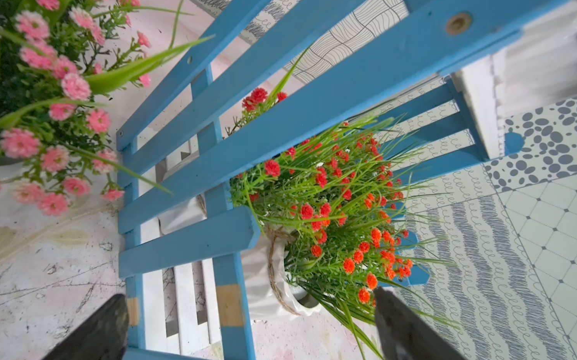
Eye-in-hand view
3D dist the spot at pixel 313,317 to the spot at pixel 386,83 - 394 mm
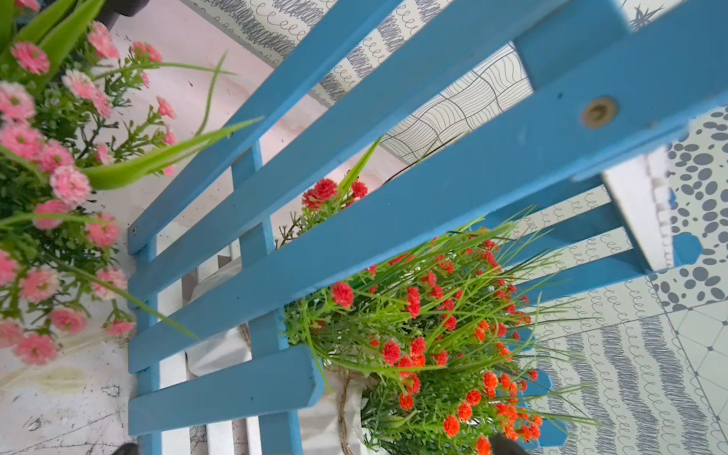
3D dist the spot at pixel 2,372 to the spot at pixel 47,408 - 30 mm
